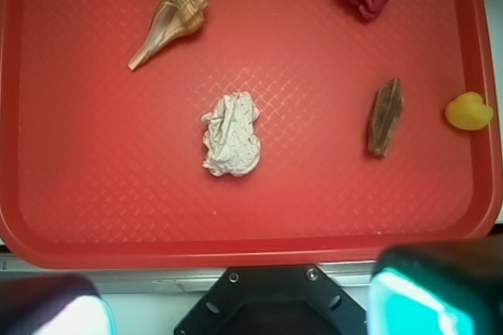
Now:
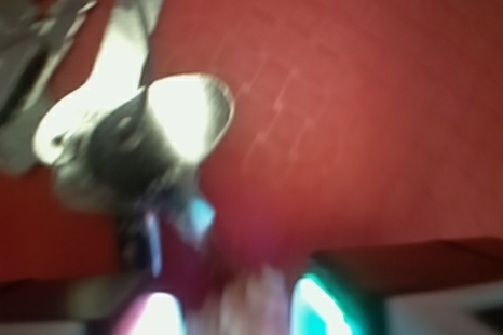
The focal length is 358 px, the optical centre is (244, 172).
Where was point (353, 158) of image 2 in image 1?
[239, 3]
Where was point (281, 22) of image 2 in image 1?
out of view
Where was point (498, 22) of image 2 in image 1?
out of view
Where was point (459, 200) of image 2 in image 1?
[269, 23]
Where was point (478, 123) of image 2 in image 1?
[280, 4]
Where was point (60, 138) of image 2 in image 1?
out of view
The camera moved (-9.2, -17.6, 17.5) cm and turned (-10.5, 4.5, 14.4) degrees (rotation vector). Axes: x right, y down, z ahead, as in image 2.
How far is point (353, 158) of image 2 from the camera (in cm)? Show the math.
Match in image 1: (239, 3)
Lens distortion: small
Without the rotation = (239, 3) rotated by (10.5, -4.5, -14.4) degrees = (153, -76)
Parallax in y = -76 - 158 = -234 px
Pixels from centre = -76 - 172 = -248 px
Depth = (focal length * move down - pixels from centre * move ahead) / parallax = (358 * (-17.6) - (-248) * 17.5) / (-234) = (-6300.8 - (-4340)) / (-234) = -1960.8 / (-234) = 8.4 cm
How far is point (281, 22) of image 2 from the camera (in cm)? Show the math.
Match in image 1: out of view, so can't triangulate
Depth ≈ 7.7 cm
